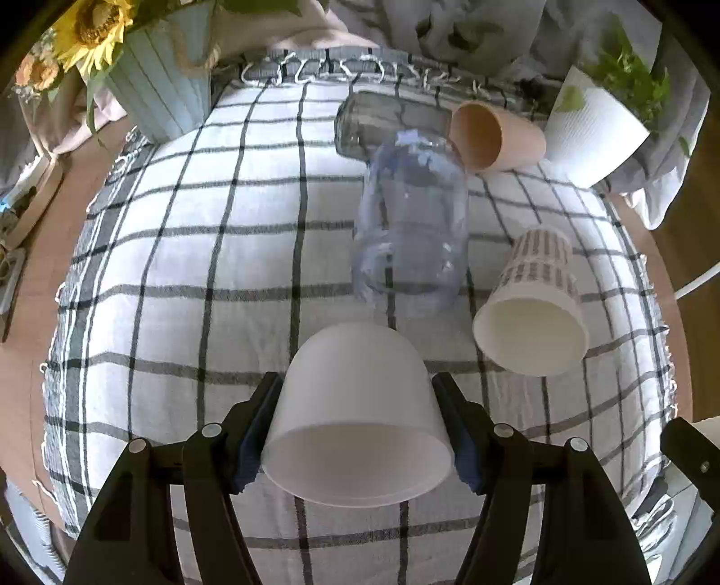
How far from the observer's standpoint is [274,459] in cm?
7.7

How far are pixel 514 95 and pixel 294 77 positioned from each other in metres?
0.357

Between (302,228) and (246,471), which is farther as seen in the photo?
(302,228)

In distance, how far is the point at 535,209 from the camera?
23.6 centimetres

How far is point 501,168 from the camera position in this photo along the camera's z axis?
0.734 ft

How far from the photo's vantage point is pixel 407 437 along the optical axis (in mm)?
75

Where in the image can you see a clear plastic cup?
(409, 229)

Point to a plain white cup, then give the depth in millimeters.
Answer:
(356, 418), 72 millimeters

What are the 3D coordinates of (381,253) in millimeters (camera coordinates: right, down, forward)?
(11, -24, 127)

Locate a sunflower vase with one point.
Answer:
(161,90)

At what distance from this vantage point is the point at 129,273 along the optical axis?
16.5 centimetres

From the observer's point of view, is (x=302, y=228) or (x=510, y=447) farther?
(x=302, y=228)

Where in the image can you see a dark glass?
[382,121]

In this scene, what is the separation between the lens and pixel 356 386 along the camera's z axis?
0.269ft

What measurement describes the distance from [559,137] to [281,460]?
1.488 feet

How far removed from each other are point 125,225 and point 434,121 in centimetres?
29.4

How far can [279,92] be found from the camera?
0.275 metres

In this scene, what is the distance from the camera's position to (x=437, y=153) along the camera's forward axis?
141mm

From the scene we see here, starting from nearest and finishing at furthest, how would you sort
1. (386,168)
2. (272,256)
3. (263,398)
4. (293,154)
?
(263,398)
(386,168)
(272,256)
(293,154)

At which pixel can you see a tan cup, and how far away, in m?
(495, 135), 0.202 m

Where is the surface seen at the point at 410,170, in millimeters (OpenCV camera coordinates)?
(29, -73, 135)

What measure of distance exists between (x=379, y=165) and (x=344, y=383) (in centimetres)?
12.8

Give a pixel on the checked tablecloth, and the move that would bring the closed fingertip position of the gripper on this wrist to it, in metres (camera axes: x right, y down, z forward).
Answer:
[202, 252], offset (-0.113, -0.074, 0.047)
